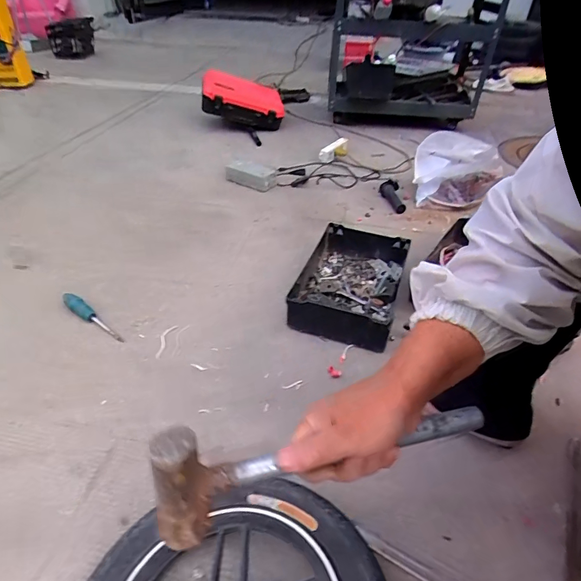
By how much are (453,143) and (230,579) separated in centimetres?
123.7

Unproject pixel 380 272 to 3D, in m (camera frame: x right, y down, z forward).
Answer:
(0.214, -0.042, 0.970)

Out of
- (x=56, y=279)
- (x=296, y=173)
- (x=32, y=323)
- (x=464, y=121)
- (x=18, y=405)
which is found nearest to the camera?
(x=18, y=405)

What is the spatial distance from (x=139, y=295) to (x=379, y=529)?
65.7 centimetres

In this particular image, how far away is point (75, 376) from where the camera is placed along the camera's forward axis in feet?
2.463

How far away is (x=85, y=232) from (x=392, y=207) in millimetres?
873

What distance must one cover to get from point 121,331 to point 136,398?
17.6 centimetres

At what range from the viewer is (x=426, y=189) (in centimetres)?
128.5

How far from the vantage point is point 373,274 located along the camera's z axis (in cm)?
97.1

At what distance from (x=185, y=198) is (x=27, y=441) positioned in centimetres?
77.6

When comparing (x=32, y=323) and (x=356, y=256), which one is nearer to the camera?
(x=32, y=323)

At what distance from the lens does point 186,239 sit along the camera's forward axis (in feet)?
3.549

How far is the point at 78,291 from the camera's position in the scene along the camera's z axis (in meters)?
0.908

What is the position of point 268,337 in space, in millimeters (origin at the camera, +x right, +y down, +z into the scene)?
(-45, 97, 833)

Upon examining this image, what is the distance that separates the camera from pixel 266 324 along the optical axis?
2.810 ft

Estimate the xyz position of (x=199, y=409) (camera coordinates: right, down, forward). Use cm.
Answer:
(-15.6, 20.3, 69.8)

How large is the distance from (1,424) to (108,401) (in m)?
0.168

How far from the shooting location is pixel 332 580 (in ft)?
1.428

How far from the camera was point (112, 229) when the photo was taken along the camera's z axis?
1105 millimetres

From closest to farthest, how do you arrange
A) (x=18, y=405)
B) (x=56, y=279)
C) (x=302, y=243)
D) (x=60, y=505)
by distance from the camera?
(x=60, y=505) → (x=18, y=405) → (x=56, y=279) → (x=302, y=243)

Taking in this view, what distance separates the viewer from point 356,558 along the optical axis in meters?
0.440

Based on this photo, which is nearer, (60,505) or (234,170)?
(60,505)

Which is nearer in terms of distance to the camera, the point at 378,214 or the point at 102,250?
the point at 102,250
